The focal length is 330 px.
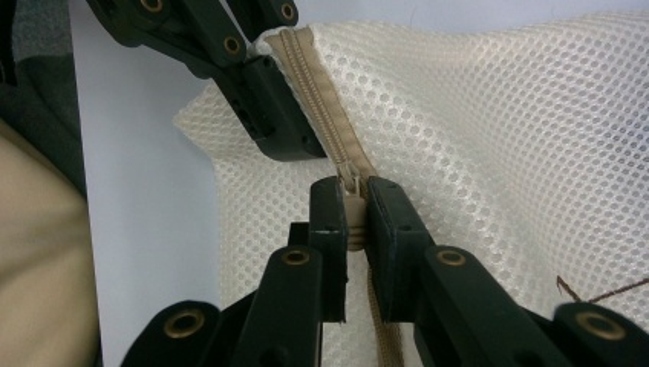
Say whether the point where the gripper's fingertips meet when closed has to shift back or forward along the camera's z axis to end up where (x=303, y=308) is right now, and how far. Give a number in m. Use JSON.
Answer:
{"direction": "back", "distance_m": 0.057}

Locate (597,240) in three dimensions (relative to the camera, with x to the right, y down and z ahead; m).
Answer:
(0.125, 0.026, 0.151)

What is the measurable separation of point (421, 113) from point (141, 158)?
0.13 metres

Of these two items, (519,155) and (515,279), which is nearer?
(515,279)

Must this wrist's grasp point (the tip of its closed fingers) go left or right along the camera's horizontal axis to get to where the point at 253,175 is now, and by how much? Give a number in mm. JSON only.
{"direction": "left", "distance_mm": 43}

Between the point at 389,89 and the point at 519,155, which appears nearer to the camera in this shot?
the point at 389,89

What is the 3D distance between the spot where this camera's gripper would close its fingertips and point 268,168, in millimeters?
62

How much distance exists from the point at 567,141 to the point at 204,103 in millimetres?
176

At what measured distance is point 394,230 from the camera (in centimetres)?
7.2

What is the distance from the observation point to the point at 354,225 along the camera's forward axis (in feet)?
0.30

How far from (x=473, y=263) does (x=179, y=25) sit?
0.369 ft

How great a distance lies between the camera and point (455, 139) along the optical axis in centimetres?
10.1

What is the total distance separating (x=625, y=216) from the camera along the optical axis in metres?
0.15

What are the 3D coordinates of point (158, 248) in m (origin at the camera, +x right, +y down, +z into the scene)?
(-0.082, 0.032, 0.164)

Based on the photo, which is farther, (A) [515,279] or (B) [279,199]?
(B) [279,199]

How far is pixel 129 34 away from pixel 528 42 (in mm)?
183

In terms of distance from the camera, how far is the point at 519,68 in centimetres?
17.2

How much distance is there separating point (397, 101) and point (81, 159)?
22.0 cm

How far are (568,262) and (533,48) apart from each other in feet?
0.35

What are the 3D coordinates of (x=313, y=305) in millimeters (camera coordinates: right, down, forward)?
(-2, 21, 56)

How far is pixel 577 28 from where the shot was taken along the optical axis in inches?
6.52

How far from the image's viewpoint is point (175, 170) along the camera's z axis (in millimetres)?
162

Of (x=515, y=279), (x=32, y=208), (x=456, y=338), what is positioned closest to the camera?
(x=456, y=338)

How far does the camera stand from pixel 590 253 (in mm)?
151

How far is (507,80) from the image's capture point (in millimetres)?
169

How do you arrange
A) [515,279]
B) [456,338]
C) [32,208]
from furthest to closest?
[32,208]
[515,279]
[456,338]

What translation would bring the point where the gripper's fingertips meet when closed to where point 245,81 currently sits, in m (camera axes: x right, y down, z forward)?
(-0.038, -0.045, 0.012)
